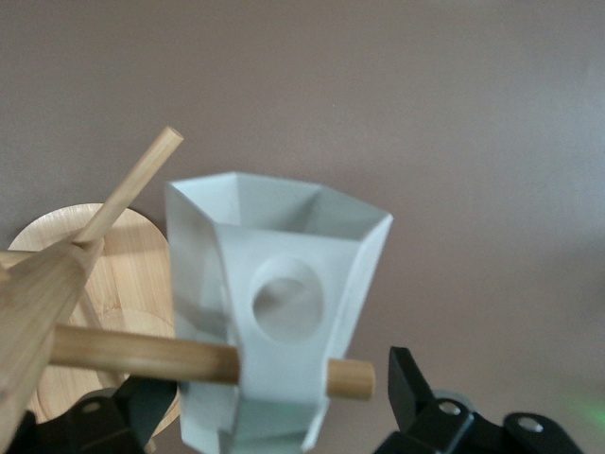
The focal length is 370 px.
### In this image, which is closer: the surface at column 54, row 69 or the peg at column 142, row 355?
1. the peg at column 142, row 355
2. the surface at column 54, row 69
1

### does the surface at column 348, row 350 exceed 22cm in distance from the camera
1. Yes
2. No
1

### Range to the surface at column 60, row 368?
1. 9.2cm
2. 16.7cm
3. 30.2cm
3

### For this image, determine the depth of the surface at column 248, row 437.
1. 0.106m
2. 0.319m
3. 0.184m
1

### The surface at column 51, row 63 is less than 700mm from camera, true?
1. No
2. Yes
2

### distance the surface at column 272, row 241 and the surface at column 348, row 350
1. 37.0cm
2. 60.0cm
1

